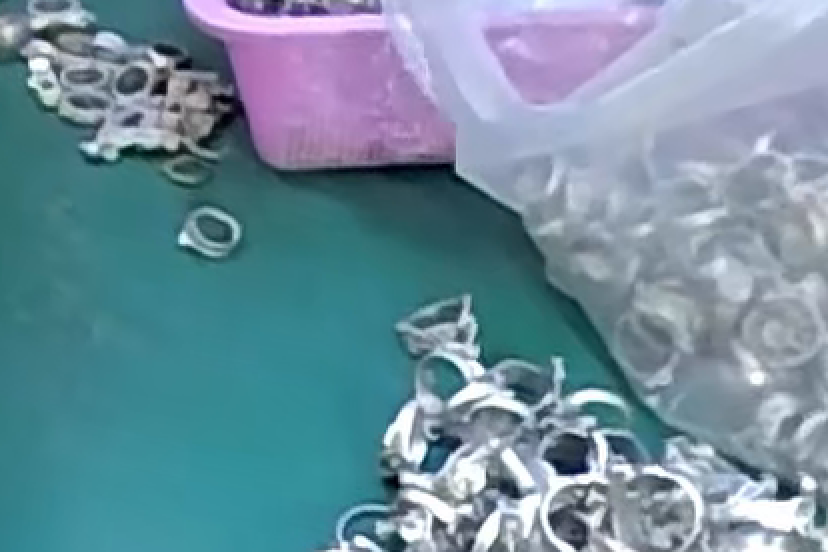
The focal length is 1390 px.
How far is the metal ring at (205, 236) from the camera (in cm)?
54.1
